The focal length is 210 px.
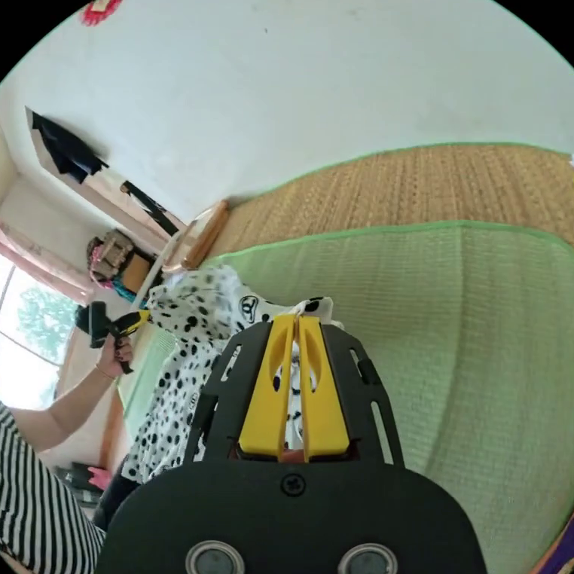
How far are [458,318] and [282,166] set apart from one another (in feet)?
2.10

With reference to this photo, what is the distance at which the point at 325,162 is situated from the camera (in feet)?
1.84

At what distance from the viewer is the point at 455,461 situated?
113 millimetres

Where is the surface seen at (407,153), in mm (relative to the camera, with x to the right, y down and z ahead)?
(270, -323, 399)

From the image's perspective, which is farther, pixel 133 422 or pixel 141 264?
pixel 141 264

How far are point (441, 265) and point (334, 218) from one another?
24.5 cm

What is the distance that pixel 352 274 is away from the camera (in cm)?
32.3

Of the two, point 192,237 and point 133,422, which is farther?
point 192,237

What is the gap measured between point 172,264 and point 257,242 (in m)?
0.50

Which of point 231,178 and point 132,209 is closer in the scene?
point 231,178

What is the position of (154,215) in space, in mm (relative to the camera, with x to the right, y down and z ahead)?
(-829, -473, 1165)

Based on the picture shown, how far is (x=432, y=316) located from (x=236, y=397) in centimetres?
23.8

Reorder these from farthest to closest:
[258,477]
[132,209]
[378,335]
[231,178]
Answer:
[132,209]
[231,178]
[378,335]
[258,477]

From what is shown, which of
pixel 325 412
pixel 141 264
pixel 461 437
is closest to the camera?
pixel 325 412

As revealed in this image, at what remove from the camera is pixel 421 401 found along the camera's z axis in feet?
0.56

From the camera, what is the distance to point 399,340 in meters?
0.22

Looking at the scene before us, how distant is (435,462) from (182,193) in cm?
122.8

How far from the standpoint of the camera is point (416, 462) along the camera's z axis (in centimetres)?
13.6

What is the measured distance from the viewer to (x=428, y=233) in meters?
0.27

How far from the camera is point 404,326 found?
0.23 meters

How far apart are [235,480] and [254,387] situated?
1.42 inches

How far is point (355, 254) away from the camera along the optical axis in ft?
1.12

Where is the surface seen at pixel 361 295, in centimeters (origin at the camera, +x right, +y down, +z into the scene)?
(10.7, 1.0, 29.1)
